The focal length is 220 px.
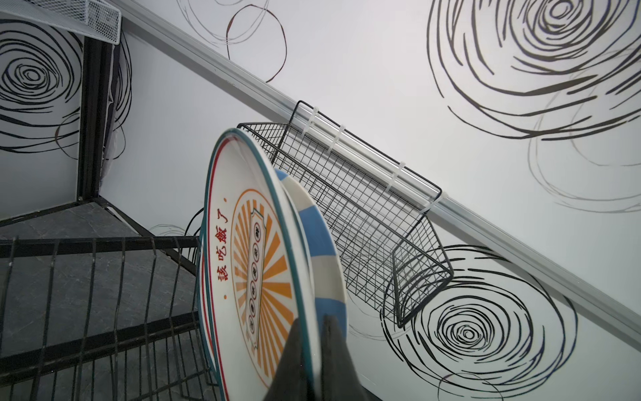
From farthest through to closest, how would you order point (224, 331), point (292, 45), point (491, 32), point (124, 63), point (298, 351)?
point (124, 63), point (292, 45), point (491, 32), point (224, 331), point (298, 351)

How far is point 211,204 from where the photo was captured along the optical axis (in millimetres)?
201

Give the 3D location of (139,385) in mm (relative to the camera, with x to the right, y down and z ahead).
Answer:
(-257, 257, 331)

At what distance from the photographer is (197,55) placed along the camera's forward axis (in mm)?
391

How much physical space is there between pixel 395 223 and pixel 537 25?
0.985 feet

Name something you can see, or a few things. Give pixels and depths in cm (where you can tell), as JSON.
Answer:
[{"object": "striped plate", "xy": [318, 240]}, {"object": "sunburst plate", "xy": [256, 263], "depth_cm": 15.4}]

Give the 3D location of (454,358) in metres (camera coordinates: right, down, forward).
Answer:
(0.285, 0.300, 0.451)

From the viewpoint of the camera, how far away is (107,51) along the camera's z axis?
1.476ft

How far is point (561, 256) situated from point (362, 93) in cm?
39.1

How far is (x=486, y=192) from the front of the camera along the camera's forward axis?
1.153 ft

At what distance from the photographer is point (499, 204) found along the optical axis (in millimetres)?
351

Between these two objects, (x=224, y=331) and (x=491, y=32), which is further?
(x=491, y=32)

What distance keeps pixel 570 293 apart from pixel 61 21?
853mm

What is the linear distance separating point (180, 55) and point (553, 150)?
25.46 inches

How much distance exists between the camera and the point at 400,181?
0.35 m

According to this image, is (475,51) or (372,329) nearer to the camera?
(475,51)

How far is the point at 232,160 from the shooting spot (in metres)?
0.16

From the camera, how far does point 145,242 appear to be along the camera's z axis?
247mm
